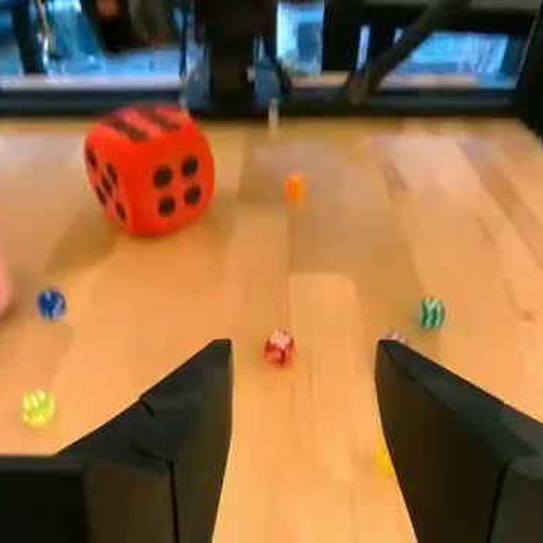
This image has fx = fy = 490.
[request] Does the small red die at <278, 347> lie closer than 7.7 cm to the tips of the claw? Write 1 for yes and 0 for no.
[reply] 0
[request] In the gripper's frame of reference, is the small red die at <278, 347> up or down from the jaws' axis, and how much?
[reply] down 8.3 cm
